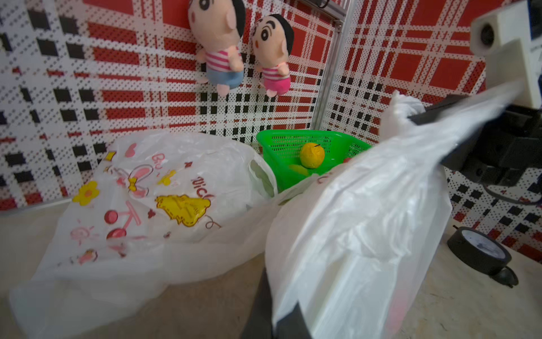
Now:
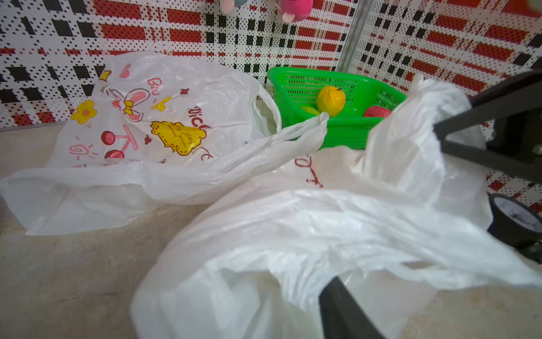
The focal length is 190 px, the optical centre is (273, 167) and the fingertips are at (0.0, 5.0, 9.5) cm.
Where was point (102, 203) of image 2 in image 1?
[115, 293]
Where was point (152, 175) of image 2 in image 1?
[173, 257]
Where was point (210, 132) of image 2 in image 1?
[214, 200]
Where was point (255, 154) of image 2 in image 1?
[261, 219]
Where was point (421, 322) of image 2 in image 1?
out of view
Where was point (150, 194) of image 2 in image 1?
[170, 277]
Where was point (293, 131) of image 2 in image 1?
[291, 192]
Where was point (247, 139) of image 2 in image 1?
[248, 203]
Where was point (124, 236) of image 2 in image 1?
[136, 326]
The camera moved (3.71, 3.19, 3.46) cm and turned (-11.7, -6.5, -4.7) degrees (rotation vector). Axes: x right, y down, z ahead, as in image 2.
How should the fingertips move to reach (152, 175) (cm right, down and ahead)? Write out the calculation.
Match in image 1: (173, 257)
Lens distortion: small
With the camera's turn undone = (173, 257) rotated by (11.7, 6.5, 4.7) degrees = (200, 203)
Disparity in x = 200 - 152 = 48 px
Pixels from centre = 200 - 273 = -73 px
Depth = (focal length * move right - pixels from centre * move ahead) / disparity = (190 * 3.71 - (-73) * 3.46) / 48 = (704.9 - (-252.58)) / 48 = 957.48 / 48 = 19.9 cm
Right of the camera: about -12.7 cm
Down from the camera: about 0.7 cm
From the fingertips = (right, down, depth) - fingertips = (-12.7, 0.7, 19.9) - (0.0, 5.0, 9.5) = (-12.7, -4.3, 10.4) cm
Is that point where the fingertips would close? no
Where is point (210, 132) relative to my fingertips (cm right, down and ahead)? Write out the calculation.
Match in image 1: (214, 200)
Lens distortion: small
With the camera's turn undone = (214, 200) rotated by (11.7, 6.5, 4.7) degrees = (237, 157)
Disparity in x = 237 - 210 = 27 px
Pixels from centre = 237 - 273 = -36 px
Depth = (focal length * move right - pixels from centre * move ahead) / disparity = (190 * 3.71 - (-36) * 3.46) / 27 = (704.9 - (-124.56)) / 27 = 829.46 / 27 = 30.7 cm
Right of the camera: about -10.1 cm
Down from the camera: about -5.4 cm
From the fingertips = (right, down, depth) - fingertips = (-10.1, -5.4, 30.7) - (0.0, 5.0, 9.5) = (-10.1, -10.4, 21.2) cm
Is that point where the fingertips would close? no
